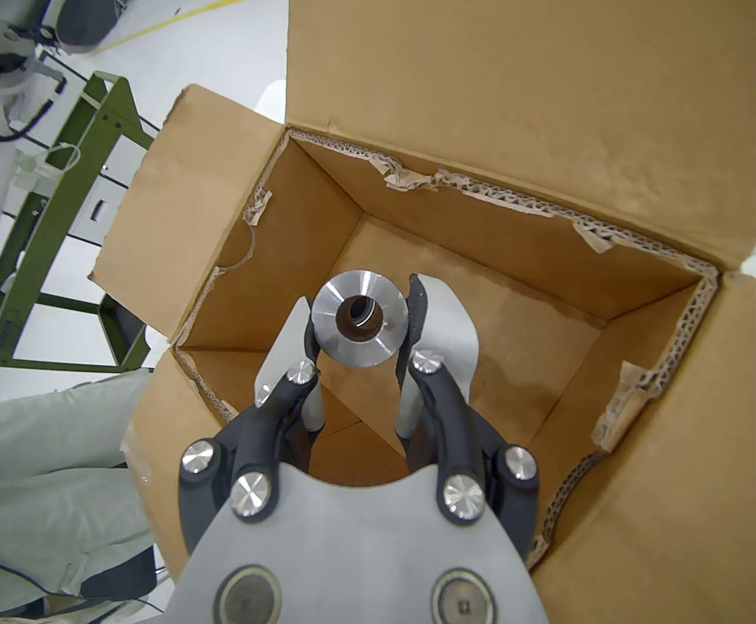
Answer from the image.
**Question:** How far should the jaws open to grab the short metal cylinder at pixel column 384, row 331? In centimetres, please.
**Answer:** Approx. 3.6 cm

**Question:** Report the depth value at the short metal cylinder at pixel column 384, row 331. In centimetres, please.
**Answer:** Approx. 10.1 cm

